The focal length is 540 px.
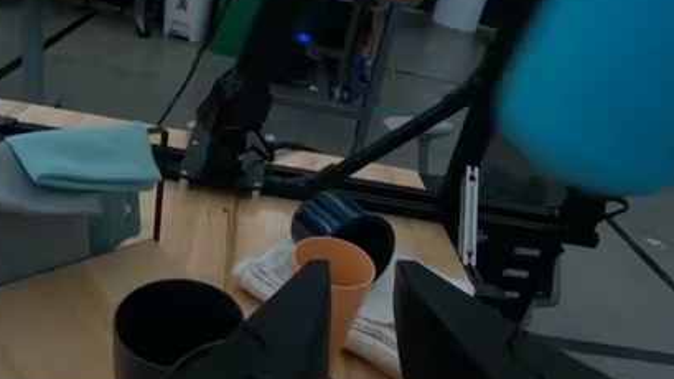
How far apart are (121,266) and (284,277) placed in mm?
180

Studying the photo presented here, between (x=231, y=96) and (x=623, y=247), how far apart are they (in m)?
2.94

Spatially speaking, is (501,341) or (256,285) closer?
(501,341)

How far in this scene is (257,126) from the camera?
77.0 cm

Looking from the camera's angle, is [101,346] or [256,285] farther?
[256,285]

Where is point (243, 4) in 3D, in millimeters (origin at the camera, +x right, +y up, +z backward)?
(-769, 1509, -4342)

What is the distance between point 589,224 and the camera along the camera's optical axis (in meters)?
0.92

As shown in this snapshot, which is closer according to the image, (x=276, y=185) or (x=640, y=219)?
(x=276, y=185)

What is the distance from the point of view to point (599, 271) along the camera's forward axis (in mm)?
2735

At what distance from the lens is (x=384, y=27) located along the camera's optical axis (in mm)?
2542

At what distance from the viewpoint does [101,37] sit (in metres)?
4.19

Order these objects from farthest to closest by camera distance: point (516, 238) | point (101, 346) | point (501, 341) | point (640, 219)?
point (640, 219), point (516, 238), point (101, 346), point (501, 341)

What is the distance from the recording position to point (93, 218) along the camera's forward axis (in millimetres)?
529

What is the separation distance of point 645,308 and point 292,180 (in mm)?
2334

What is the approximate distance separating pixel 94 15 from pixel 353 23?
262.0 centimetres

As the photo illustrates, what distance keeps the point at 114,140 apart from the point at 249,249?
0.875 feet

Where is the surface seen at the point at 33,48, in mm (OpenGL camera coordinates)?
(-1398, 649, -2412)

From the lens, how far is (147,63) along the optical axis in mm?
3910

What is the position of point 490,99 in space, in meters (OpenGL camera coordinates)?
(0.222, 0.130, -0.784)

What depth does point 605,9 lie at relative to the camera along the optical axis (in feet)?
0.66

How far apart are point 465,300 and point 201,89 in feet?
12.37

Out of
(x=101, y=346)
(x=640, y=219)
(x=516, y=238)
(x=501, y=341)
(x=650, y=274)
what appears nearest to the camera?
(x=501, y=341)

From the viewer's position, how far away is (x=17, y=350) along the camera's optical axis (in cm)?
42.4
